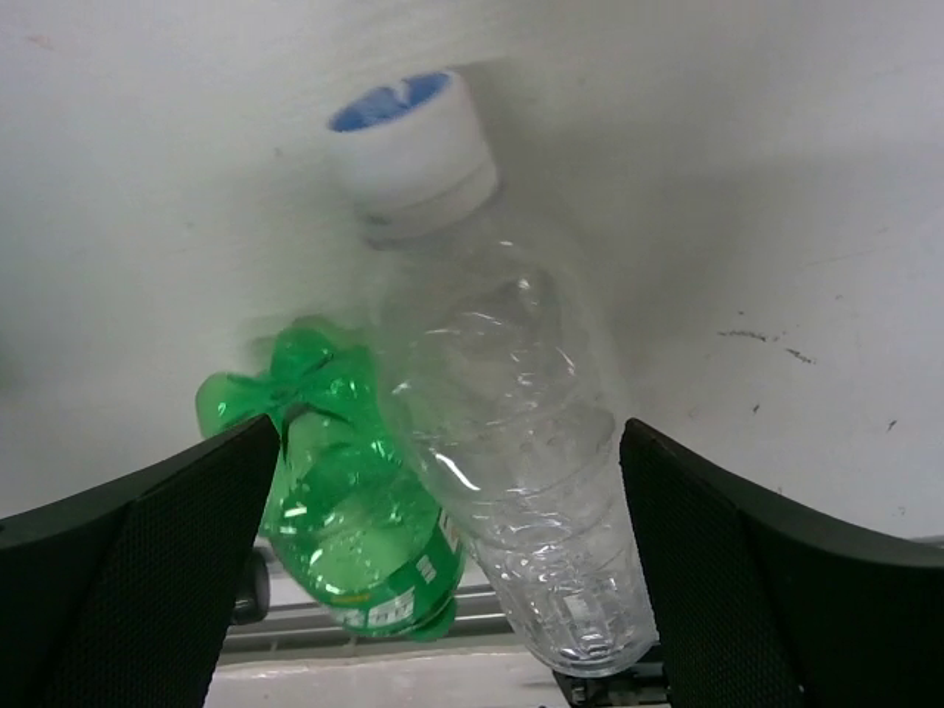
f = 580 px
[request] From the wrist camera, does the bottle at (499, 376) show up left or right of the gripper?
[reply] right
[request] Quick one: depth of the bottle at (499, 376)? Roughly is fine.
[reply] 0.17 m
